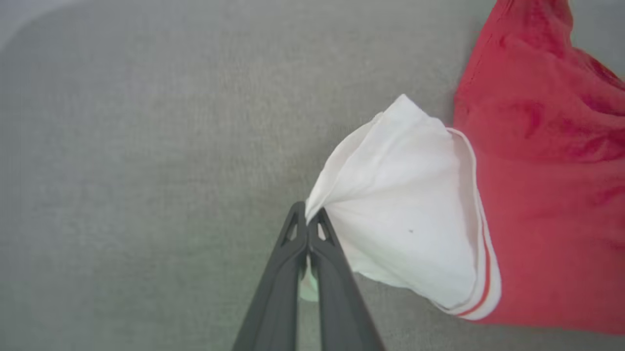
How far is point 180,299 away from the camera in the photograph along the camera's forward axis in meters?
0.152

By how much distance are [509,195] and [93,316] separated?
305 millimetres

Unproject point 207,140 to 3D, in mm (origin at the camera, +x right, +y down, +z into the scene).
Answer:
(-82, -23, 189)

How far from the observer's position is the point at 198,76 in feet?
0.701

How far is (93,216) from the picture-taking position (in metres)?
0.168

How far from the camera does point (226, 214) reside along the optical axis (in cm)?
17.0

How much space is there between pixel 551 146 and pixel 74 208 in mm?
380

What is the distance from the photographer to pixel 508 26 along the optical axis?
239mm

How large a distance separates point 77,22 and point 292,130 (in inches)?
11.61

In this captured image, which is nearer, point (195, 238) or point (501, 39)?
point (195, 238)

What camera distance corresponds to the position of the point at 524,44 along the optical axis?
228 millimetres

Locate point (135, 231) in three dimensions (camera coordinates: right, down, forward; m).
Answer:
(-0.123, 0.044, 0.165)

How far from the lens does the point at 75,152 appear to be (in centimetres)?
18.8

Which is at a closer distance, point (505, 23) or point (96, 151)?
point (96, 151)

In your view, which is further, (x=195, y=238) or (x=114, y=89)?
(x=114, y=89)

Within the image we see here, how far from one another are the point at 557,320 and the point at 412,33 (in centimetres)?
26.8

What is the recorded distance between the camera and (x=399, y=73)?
0.217 m
